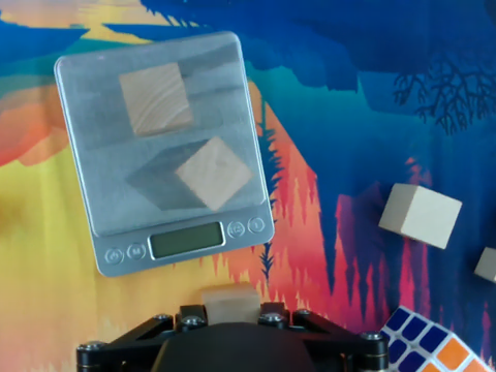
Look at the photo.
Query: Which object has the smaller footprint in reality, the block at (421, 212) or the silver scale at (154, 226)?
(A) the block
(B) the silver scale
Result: (A)
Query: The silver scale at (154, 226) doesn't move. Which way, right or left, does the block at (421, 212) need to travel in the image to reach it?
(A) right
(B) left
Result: (B)
